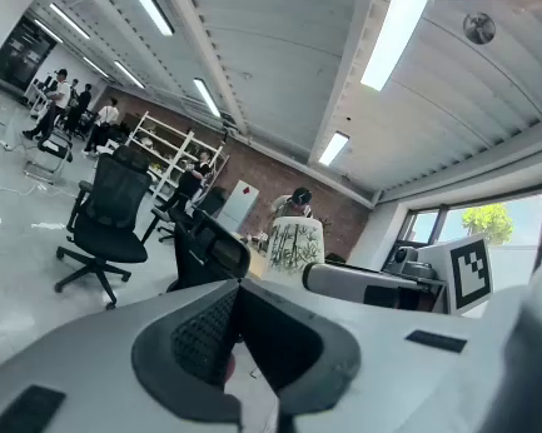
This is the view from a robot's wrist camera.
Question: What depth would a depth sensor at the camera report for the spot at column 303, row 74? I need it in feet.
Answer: 7.0

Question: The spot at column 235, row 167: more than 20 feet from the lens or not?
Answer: Nope.

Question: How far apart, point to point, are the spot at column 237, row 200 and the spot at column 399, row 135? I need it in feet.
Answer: 11.1

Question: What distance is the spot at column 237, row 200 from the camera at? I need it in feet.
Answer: 14.2

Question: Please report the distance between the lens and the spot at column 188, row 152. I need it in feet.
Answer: 14.8

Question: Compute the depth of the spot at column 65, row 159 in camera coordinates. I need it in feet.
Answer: 4.9

